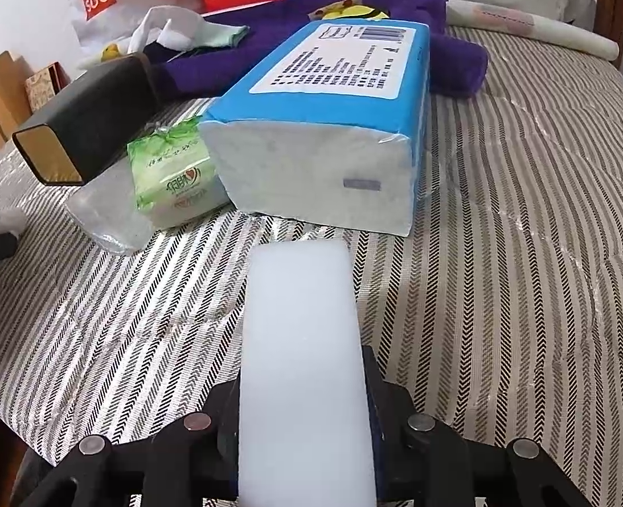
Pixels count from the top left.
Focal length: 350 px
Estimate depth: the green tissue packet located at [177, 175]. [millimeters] About 160 mm.
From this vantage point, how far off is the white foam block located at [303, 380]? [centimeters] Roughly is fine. About 8 cm.
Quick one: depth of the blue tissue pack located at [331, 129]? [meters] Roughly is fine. About 0.12 m.
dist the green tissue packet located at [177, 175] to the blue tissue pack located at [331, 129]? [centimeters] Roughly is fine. About 8 cm.
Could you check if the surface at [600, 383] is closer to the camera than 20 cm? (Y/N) Y.
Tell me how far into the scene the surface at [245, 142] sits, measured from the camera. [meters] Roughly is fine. About 0.14 m.
